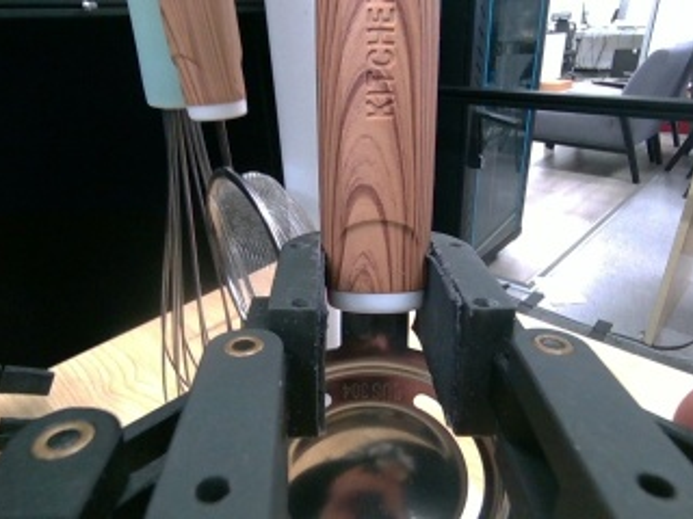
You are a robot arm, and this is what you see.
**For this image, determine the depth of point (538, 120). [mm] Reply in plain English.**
Approximately 2985mm.

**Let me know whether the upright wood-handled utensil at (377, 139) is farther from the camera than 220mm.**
no

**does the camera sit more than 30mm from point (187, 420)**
yes

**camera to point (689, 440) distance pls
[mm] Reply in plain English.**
It's about 63mm away.

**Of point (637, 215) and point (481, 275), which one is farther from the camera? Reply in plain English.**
Point (637, 215), I'd say.

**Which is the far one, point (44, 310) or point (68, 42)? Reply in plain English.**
The more distant is point (44, 310).

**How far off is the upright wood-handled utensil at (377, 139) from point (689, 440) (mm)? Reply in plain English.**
approx 68mm

